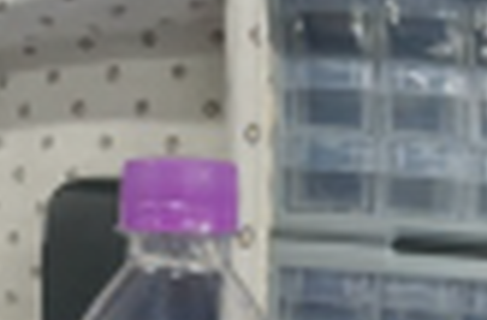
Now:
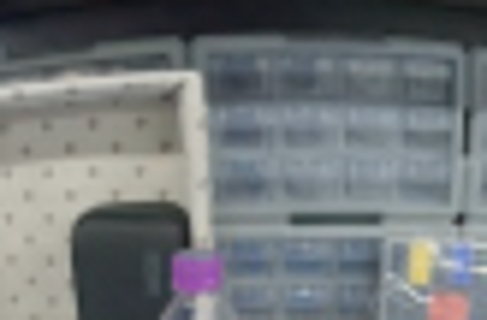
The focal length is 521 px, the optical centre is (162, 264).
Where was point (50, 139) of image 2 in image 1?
[56, 94]
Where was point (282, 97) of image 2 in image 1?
[387, 54]
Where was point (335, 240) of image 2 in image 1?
[461, 282]
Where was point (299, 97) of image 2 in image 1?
[413, 56]
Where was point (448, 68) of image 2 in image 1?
out of view
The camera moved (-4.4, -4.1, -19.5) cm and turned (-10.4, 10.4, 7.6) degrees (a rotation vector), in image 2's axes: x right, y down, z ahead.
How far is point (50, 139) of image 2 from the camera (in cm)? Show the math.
In image 1: (56, 94)
Lens distortion: too large to triangulate
Depth by eye ≈ 50.1 cm
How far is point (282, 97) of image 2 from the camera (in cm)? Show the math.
In image 1: (387, 54)
Lens distortion: too large to triangulate
Depth by eye ≈ 47.1 cm
